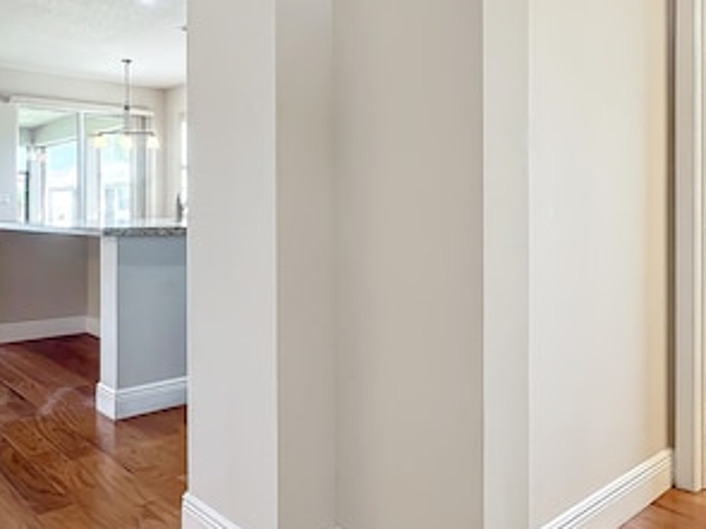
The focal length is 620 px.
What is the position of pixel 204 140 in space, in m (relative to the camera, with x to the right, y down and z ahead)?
(-0.44, -0.37, 1.74)

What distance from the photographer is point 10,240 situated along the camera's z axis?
433 centimetres

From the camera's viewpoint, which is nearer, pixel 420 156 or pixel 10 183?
pixel 420 156

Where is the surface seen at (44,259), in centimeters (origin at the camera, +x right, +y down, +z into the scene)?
(-238, -5, 449)

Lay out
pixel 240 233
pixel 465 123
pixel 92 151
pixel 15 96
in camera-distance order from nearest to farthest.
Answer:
1. pixel 465 123
2. pixel 240 233
3. pixel 15 96
4. pixel 92 151

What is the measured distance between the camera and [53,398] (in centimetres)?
317

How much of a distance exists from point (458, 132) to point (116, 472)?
1.84 metres

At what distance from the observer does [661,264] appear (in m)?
2.36

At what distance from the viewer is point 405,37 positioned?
1.48 metres

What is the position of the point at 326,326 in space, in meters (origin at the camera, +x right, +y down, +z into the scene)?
(-0.08, 0.16, 1.69)

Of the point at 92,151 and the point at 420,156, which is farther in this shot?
the point at 92,151

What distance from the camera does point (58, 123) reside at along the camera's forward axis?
369 inches

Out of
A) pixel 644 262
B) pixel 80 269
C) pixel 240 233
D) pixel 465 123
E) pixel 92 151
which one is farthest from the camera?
pixel 92 151

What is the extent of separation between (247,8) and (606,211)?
1.25m

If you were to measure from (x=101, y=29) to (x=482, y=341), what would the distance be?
233 inches

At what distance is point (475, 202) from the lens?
1.38 metres

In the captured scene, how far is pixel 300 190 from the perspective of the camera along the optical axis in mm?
1588

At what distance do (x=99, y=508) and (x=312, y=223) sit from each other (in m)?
1.26

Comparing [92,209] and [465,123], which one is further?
[92,209]

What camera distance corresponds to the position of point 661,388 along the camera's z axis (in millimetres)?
2389

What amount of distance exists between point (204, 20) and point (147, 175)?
25.9 feet

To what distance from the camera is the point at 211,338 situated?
1.77 m

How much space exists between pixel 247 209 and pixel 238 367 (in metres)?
0.43
